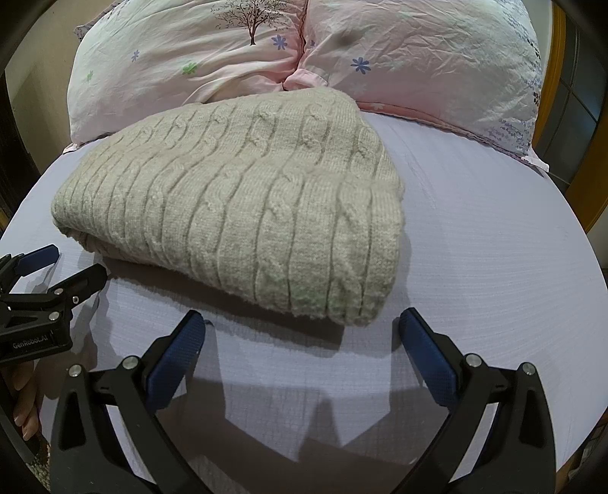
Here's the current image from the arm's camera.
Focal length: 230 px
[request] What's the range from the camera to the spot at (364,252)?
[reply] Approximately 71 mm
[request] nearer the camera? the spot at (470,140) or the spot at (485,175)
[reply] The spot at (485,175)
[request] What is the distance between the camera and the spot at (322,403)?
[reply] Approximately 93 mm
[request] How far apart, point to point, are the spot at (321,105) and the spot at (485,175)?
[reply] Approximately 231 mm
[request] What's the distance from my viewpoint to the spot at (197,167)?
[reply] Approximately 92 mm
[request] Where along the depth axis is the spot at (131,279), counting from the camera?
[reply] Approximately 127 mm
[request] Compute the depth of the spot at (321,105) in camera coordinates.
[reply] Approximately 109 mm
